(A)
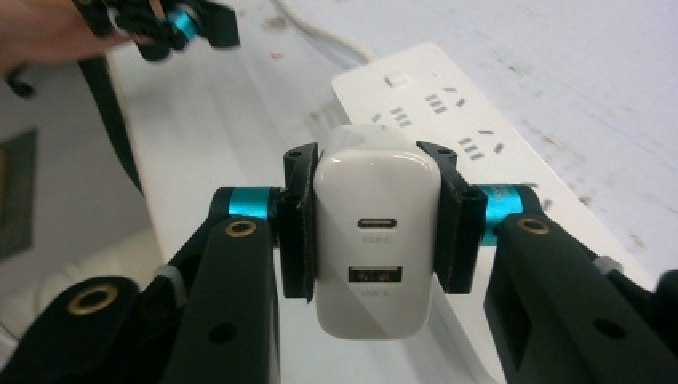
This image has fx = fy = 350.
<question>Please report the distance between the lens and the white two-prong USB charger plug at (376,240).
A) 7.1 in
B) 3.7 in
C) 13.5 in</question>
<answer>B)</answer>
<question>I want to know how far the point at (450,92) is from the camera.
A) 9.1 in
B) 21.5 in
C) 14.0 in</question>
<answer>A)</answer>
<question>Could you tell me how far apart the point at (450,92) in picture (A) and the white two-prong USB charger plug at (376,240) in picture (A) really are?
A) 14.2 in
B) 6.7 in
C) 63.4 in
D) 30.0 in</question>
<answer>B)</answer>
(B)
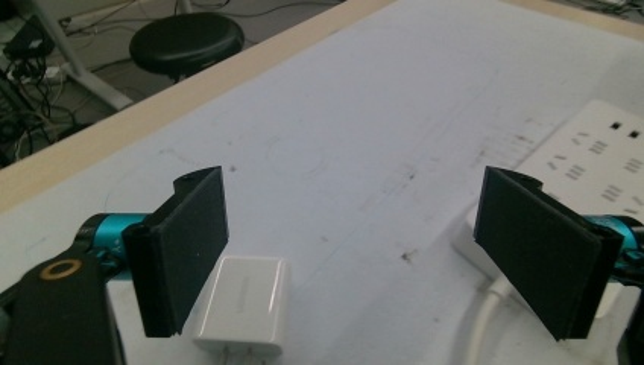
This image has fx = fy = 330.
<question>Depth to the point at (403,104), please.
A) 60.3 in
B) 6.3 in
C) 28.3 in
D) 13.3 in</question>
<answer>D)</answer>
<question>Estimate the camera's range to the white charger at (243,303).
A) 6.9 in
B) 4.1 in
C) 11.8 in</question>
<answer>A)</answer>
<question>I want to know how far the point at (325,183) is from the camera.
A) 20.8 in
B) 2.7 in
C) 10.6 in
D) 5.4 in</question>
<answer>C)</answer>
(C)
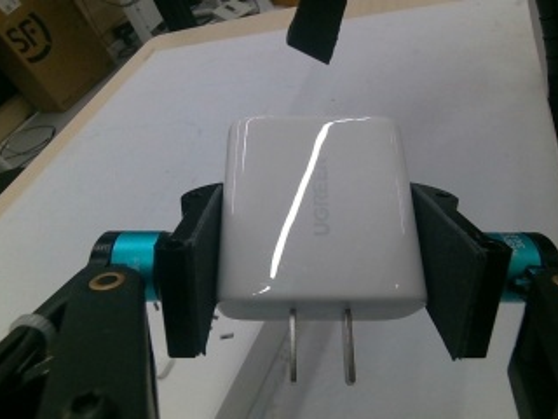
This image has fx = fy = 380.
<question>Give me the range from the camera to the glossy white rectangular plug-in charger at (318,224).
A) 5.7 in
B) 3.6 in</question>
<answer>B)</answer>
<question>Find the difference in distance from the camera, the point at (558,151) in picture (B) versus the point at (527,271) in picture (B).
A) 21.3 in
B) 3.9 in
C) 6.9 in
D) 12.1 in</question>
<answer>C)</answer>
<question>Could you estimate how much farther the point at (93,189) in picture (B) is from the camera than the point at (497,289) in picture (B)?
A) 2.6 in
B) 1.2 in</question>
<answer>A)</answer>
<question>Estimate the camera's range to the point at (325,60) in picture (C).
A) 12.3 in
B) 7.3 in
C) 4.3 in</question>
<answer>B)</answer>
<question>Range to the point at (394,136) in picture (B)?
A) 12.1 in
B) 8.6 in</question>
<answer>A)</answer>
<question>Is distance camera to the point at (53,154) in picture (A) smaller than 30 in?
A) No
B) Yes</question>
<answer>A)</answer>
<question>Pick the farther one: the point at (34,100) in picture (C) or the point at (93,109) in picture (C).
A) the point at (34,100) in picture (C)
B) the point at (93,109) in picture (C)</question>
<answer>A)</answer>
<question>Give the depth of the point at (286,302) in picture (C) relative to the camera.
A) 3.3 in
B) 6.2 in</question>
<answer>A)</answer>
